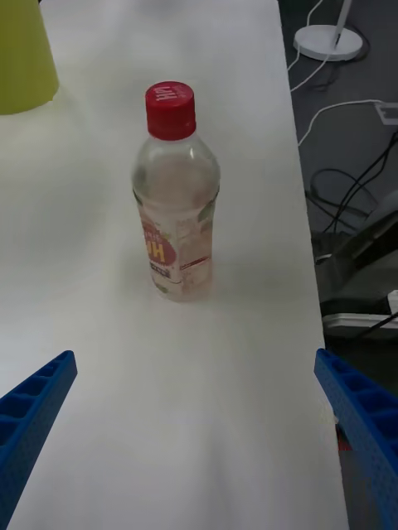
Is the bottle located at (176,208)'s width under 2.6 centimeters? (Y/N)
N

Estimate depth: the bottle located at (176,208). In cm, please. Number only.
23.3

